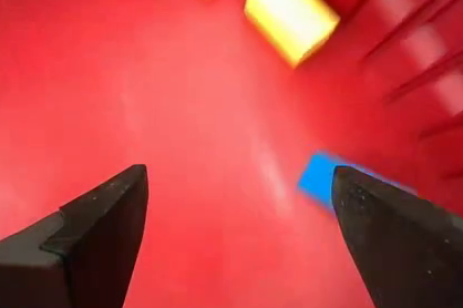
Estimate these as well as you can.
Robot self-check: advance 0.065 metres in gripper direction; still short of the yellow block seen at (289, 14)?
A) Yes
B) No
A
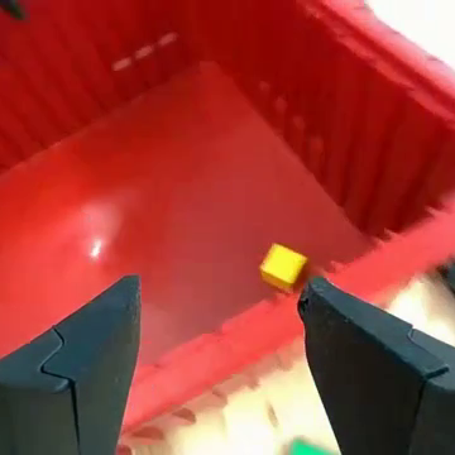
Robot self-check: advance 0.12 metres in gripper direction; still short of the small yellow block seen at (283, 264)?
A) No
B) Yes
B
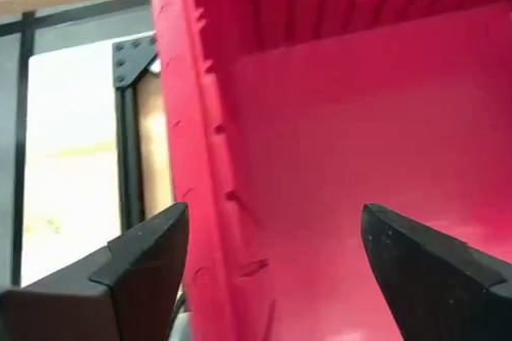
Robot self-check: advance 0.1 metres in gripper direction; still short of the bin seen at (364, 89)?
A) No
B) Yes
B
